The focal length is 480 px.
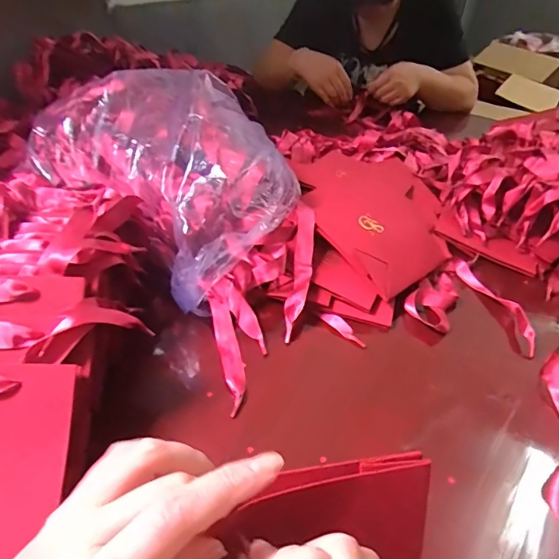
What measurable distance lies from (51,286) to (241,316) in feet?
0.614

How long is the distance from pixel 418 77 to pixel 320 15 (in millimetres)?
320

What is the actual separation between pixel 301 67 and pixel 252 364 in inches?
32.93

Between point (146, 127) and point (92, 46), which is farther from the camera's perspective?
point (92, 46)

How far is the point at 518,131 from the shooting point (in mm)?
710

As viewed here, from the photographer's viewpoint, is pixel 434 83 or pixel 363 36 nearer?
pixel 434 83

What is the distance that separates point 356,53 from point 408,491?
3.982 feet

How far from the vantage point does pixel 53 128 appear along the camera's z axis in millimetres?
618

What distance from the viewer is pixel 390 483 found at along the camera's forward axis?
23.9 cm

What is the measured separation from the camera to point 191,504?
17.6 centimetres

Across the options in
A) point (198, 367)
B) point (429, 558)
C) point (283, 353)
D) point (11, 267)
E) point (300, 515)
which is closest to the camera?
point (300, 515)

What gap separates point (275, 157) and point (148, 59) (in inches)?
18.14

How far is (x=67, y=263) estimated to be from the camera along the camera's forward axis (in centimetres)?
40.2

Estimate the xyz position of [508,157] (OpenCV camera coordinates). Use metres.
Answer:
(0.332, -0.177, 0.691)

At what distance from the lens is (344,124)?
1.055m

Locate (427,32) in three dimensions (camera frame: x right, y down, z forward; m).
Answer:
(0.368, -0.613, 1.186)

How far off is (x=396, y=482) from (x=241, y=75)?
95.6 cm

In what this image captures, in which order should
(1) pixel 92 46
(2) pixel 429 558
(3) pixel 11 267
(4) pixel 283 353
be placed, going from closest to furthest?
(2) pixel 429 558, (3) pixel 11 267, (4) pixel 283 353, (1) pixel 92 46

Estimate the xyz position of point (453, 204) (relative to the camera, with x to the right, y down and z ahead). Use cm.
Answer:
(24.7, -10.6, 67.5)

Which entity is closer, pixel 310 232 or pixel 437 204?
pixel 310 232

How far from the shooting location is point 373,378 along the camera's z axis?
0.456 m

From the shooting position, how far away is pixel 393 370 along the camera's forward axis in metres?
0.472

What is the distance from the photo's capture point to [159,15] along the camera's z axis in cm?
110.3
